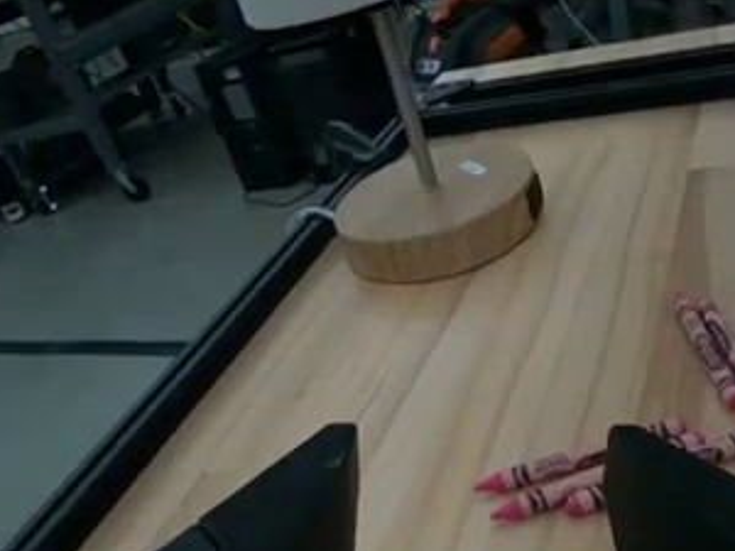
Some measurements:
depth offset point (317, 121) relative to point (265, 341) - 2.55 metres
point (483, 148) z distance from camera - 0.57 metres
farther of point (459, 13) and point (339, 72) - Point (339, 72)
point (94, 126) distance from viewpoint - 3.60 metres
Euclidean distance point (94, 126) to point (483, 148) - 3.34 metres
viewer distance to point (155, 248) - 3.11 metres
